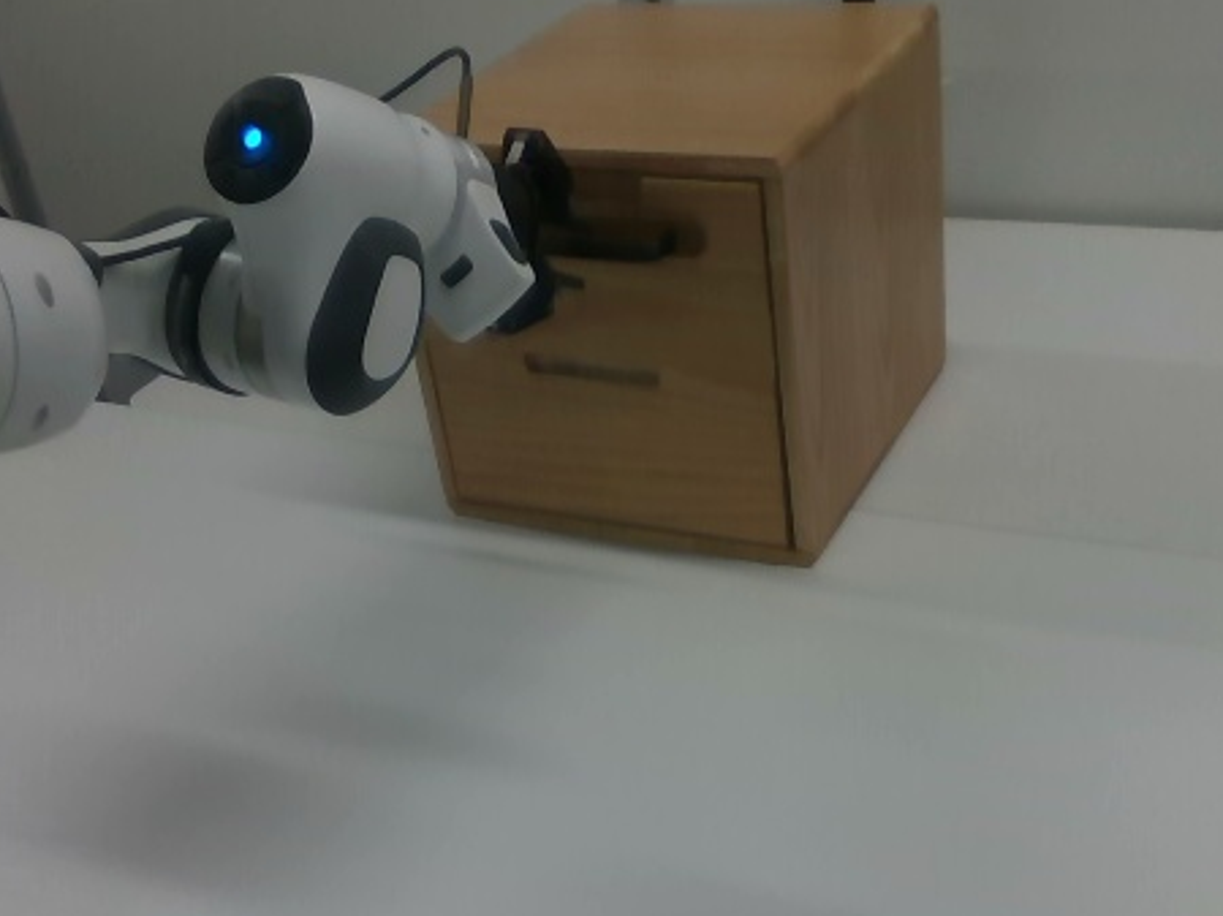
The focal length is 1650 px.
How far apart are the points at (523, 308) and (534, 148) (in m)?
0.106
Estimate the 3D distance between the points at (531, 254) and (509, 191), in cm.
6.9
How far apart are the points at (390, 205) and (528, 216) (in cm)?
15.5
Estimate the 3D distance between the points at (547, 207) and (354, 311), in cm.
25.6
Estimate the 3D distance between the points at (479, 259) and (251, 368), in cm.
15.3
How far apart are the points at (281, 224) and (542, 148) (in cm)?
27.9
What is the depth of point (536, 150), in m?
1.098
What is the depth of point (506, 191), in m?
1.035
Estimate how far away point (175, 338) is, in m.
0.939
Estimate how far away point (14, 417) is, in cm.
71.2
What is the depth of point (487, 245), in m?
0.976
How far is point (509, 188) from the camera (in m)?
1.038
